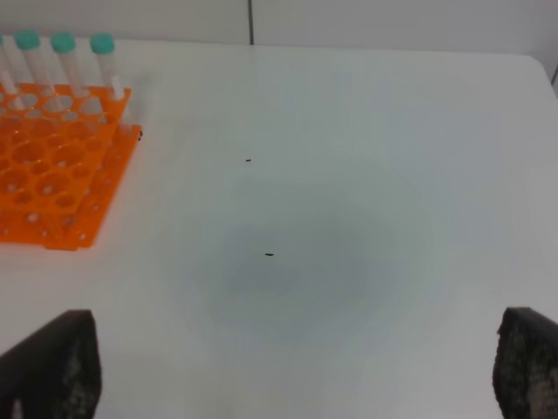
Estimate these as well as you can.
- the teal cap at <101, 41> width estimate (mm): 20
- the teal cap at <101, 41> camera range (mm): 492
